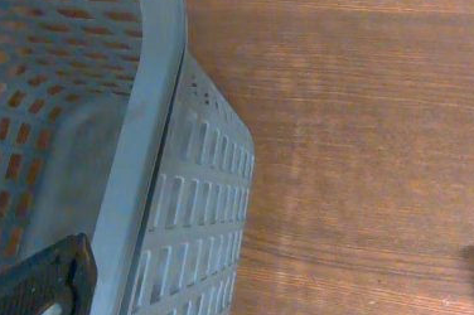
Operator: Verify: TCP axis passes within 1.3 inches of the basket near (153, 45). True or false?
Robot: false
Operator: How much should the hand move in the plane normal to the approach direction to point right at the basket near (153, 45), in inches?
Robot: left 2.2 inches / up 1.0 inches
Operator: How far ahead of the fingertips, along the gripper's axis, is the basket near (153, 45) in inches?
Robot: around 3.2 inches
